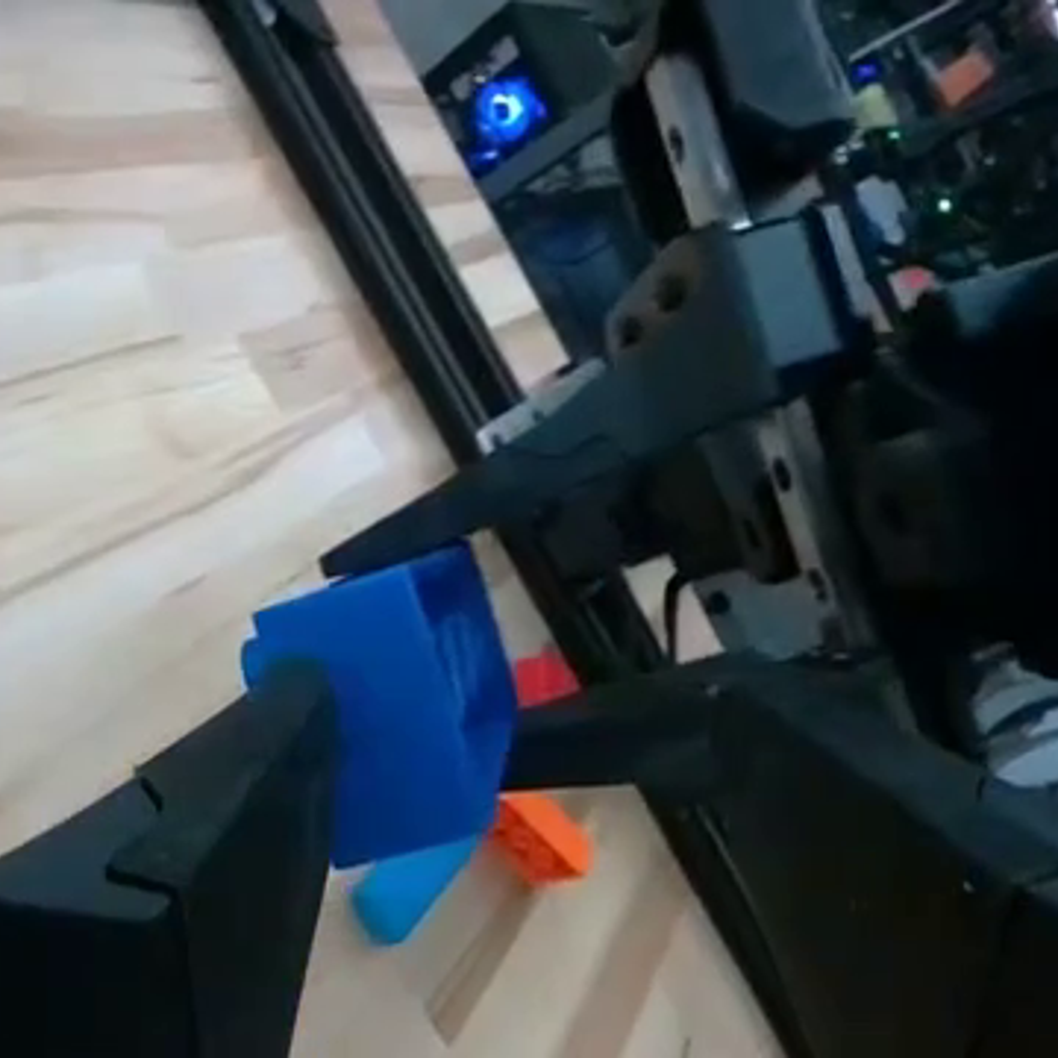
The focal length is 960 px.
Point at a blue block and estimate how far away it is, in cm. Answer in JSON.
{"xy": [401, 633], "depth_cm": 11.4}
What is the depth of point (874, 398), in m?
0.149
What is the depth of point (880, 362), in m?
0.147
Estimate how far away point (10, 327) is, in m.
0.353
